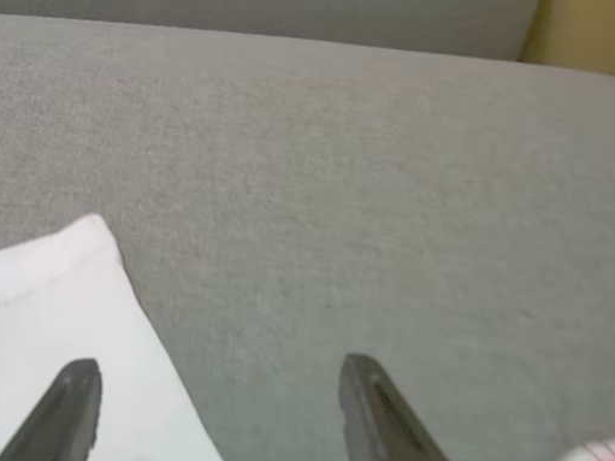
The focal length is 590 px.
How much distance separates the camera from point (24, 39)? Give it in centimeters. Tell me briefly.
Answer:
Around 26.9 centimeters.
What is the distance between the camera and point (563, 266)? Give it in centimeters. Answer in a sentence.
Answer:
It's roughly 23.9 centimeters from the lens.
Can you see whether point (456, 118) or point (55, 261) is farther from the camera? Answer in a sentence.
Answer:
I think point (456, 118).
